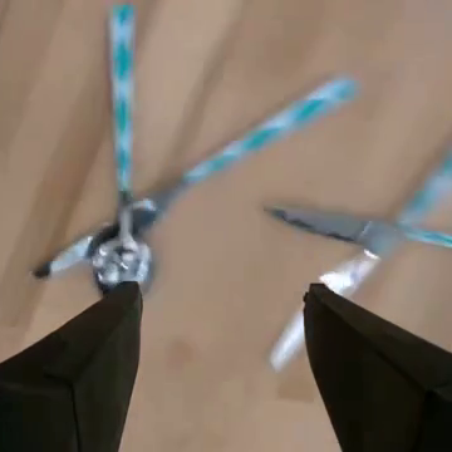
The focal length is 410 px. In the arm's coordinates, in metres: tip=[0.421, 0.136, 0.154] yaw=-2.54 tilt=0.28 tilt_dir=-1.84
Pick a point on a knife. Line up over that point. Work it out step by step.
Knife: at (322, 224)
Going straight down, the gripper lands at: (151, 215)
Gap right in the image ≈ 0.120 m
Gap up in the image ≈ -0.009 m
Image right, in the arm's axes = (cos(yaw), sin(yaw)) = (cos(-2.54), sin(-2.54)) = (-0.824, -0.566)
Image up, in the arm's axes = (-sin(yaw), cos(yaw)) = (0.566, -0.824)
Move = gap right · image right + gap up · image up = 0.120 · (-0.824, -0.566) + (-0.009) · (0.566, -0.824) = (-0.104, -0.061) m
Goal = tip + move = (0.421, 0.136) + (-0.104, -0.061) = (0.317, 0.075) m
Distance to move = √((-0.104)² + (-0.061)²) = 0.121 m
Already lined up (within 0.02 m)? 0.121 ≥ 0.02, so no
